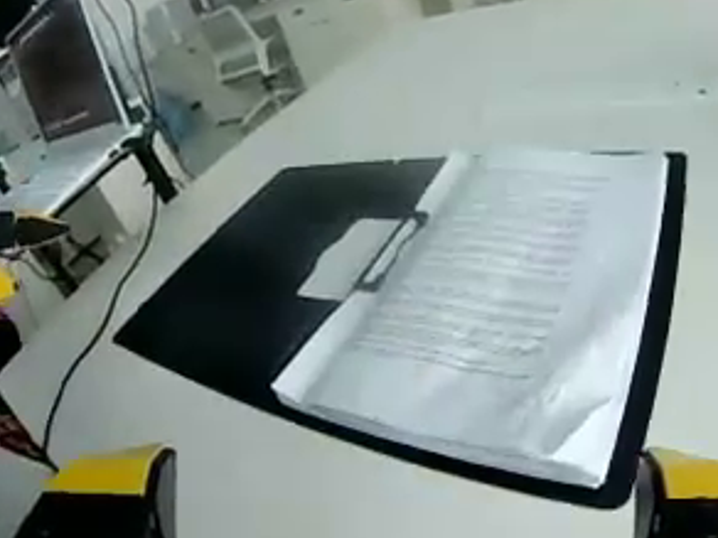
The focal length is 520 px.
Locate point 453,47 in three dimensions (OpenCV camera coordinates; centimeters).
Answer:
(16.7, -39.6, 86.2)

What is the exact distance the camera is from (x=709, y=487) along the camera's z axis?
109 mm

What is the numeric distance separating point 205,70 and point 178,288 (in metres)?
3.43

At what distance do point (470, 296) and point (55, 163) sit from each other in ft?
2.36

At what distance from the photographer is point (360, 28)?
2.59 m

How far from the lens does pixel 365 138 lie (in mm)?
659

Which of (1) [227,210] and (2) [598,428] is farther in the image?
(1) [227,210]

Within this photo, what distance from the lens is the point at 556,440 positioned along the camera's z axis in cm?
22.7

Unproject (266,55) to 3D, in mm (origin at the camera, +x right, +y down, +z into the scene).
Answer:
(-626, -1403, 3199)

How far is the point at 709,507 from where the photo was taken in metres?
0.10

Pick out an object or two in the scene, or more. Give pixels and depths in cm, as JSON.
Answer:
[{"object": "pages", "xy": [497, 286], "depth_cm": 33.5}]

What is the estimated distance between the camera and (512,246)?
0.36m

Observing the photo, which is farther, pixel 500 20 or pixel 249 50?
pixel 249 50

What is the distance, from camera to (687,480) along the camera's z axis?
4.53 inches

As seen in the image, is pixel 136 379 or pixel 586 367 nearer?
pixel 586 367

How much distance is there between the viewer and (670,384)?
0.24 metres

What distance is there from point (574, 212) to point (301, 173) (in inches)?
14.70

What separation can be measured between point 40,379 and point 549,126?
2.031ft
